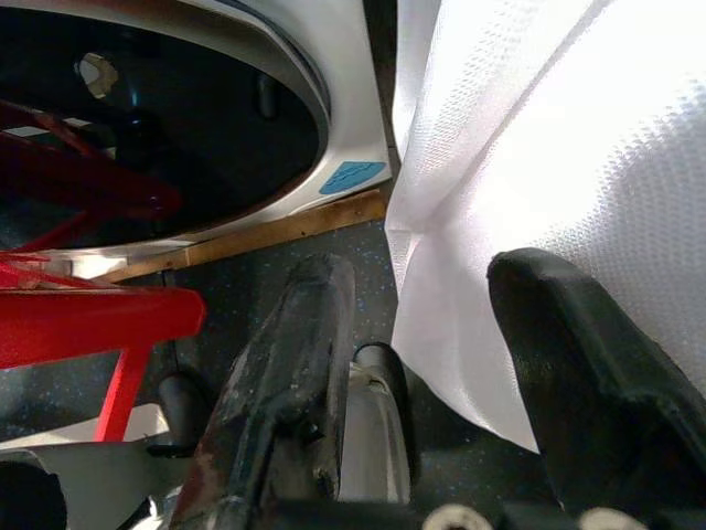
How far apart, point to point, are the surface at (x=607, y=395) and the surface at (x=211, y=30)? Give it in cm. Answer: 24.0
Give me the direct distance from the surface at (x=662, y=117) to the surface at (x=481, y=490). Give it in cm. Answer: 62.0
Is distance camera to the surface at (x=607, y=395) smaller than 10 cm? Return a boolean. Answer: True
